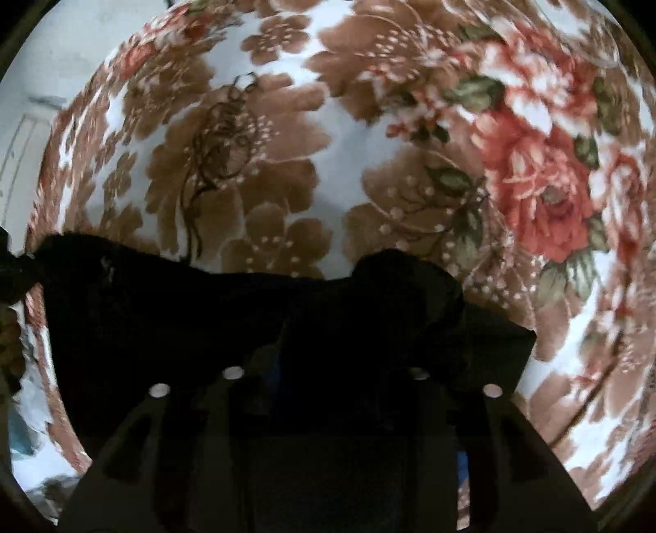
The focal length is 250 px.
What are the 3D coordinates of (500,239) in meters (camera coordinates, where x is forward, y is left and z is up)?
(0.148, -0.122, 0.020)

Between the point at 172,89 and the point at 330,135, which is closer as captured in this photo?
the point at 330,135

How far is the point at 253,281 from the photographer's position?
181 millimetres

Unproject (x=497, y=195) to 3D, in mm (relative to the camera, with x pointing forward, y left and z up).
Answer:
(150, -124, 53)

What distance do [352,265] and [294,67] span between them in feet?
0.680

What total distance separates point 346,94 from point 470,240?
0.499ft

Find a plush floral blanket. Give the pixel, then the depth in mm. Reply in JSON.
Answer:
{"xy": [369, 135], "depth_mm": 171}

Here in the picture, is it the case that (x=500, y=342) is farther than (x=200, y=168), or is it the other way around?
(x=200, y=168)

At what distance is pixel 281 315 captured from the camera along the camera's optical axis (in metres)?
0.170

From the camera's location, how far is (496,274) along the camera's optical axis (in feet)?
0.482

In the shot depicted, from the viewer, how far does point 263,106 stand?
19.9 centimetres

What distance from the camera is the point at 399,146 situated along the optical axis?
0.551 ft

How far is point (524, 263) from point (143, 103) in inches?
19.39

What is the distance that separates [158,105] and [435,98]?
0.332 m

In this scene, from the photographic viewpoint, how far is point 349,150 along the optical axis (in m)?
0.175

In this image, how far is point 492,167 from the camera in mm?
152

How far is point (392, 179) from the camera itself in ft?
0.553
